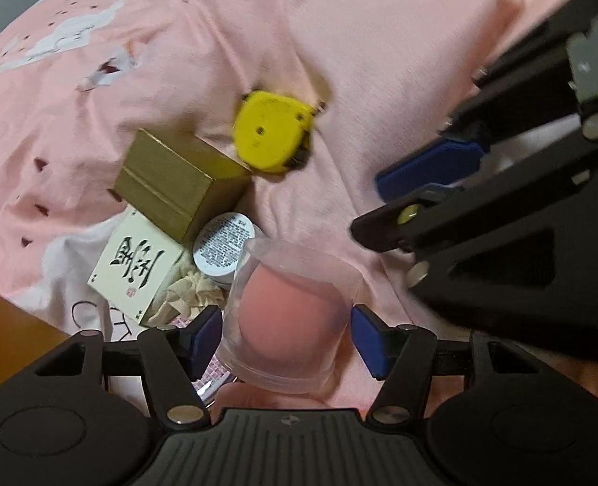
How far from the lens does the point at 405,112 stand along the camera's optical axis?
0.141 m

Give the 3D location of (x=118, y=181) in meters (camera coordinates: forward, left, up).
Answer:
(0.177, 0.101, 0.034)

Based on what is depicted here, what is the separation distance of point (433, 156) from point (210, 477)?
0.117 m

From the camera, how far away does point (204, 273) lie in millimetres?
177

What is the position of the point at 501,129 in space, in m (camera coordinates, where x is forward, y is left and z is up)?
(0.103, -0.071, 0.039)

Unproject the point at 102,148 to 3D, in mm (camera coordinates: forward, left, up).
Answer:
(210, 137, 65)

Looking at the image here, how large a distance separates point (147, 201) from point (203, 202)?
0.108 ft

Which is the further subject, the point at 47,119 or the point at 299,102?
the point at 47,119

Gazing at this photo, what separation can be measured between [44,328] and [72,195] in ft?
0.328

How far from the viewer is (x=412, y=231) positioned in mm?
87

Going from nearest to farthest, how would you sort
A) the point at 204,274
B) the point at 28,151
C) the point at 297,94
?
the point at 204,274 < the point at 297,94 < the point at 28,151

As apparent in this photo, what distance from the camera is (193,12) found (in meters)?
0.217

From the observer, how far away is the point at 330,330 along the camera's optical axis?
0.141 m

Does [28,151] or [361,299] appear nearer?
[361,299]

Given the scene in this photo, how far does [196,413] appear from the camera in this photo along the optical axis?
62 millimetres

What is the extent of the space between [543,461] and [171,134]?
21.5 cm

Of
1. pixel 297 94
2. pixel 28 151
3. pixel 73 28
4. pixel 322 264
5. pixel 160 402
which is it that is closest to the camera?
pixel 160 402

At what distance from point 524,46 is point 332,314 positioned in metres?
0.128

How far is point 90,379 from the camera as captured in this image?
0.066 metres

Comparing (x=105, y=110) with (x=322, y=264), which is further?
(x=105, y=110)

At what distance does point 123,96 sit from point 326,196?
0.162 metres

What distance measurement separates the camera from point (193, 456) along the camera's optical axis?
0.049 meters

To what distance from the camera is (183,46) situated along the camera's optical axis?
0.687 feet
